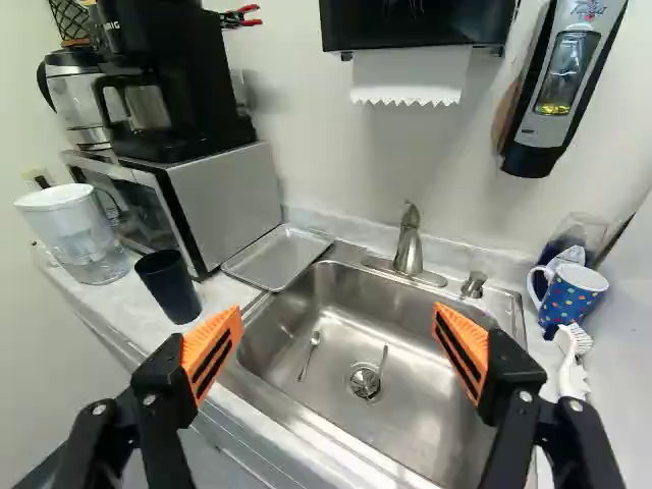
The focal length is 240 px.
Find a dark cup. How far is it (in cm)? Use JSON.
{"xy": [166, 279], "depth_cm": 49.3}
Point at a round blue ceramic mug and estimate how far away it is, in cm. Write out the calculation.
Pixel: (576, 287)
Endpoints: (563, 264), (575, 321)
Size in the image = sqrt((575 - 563)^2 + (321 - 264)^2) = 58 px
True size ≈ 12.2 cm
Depth = focal length * true size / size in the image = 240 * 12.2 / 58 = 50.5 cm
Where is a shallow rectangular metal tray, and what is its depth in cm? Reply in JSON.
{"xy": [275, 259], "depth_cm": 78.5}
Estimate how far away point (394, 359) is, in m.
0.73
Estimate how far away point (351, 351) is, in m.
0.75
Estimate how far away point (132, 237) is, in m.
0.75
